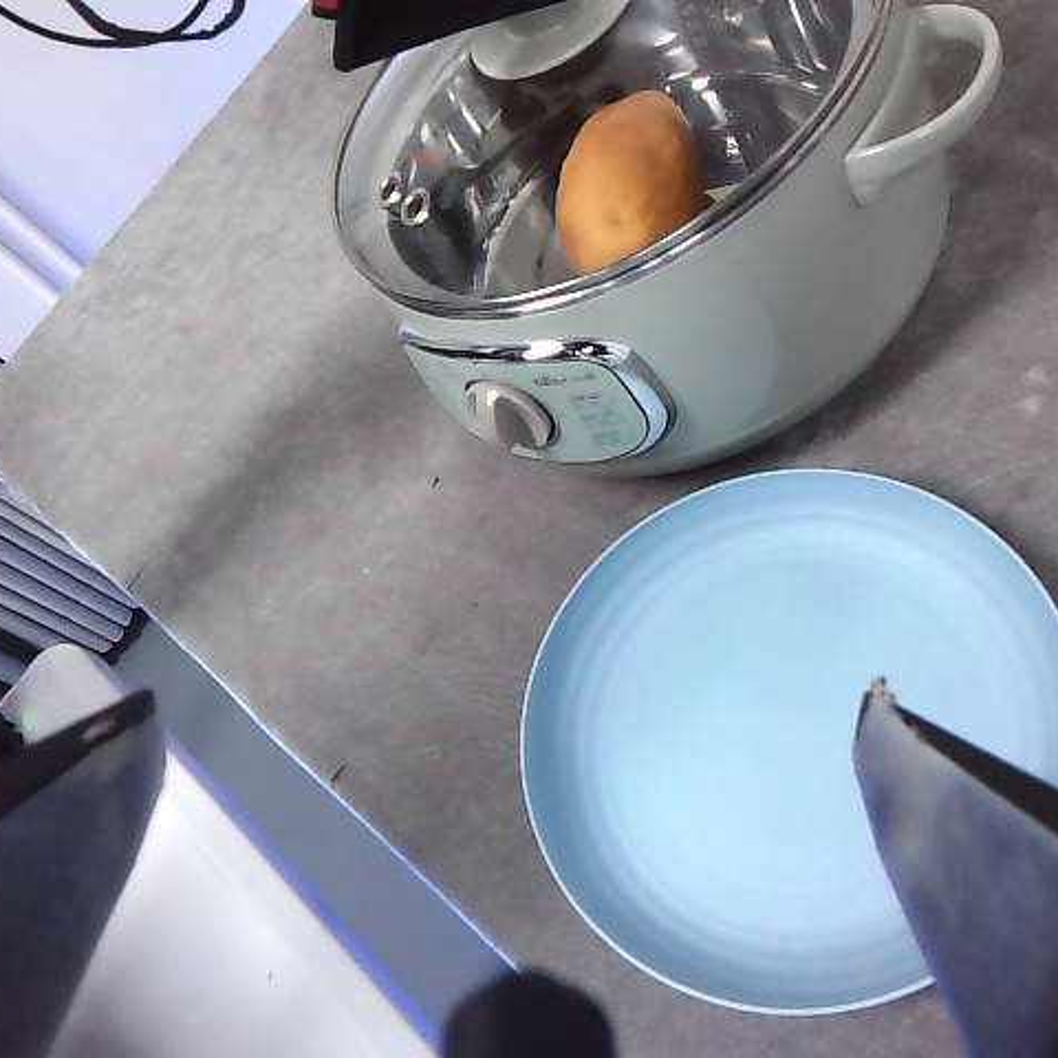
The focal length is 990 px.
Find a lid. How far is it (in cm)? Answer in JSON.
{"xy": [455, 153], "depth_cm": 46.9}
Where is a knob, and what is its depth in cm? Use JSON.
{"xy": [508, 417], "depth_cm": 40.0}
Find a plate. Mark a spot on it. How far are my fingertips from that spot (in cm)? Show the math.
Where the fingertips would meet: pixel (512, 717), depth ≈ 13.4 cm
Plate: pixel (708, 660), depth ≈ 40.1 cm
Ahead = object depth − fingertip depth = 40.1 − 13.4 = 26.7 cm
Right of the fingertips ≈ 7.9 cm
Down from the fingertips ≈ 2.8 cm
Distance = √(ahead² + right² + down²) = √(26.7² + 7.9² + 2.8²) = 28.0 cm
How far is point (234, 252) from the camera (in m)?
0.738
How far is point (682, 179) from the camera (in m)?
0.424
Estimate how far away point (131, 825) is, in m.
0.119
